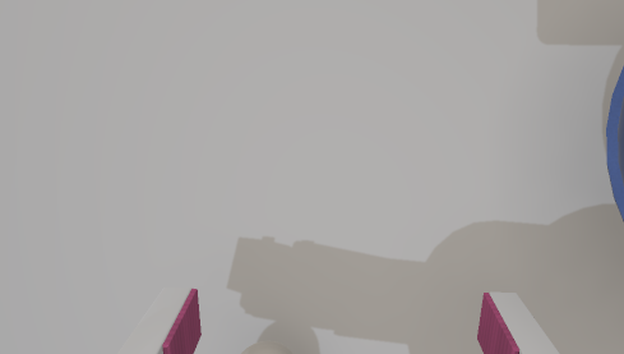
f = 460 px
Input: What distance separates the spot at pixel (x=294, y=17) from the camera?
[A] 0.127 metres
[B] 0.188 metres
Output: B
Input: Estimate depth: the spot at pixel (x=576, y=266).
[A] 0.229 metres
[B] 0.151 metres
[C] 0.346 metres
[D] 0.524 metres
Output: B
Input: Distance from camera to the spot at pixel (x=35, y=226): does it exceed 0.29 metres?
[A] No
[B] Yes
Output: A
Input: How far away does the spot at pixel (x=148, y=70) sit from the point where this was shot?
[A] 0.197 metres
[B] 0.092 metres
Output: A
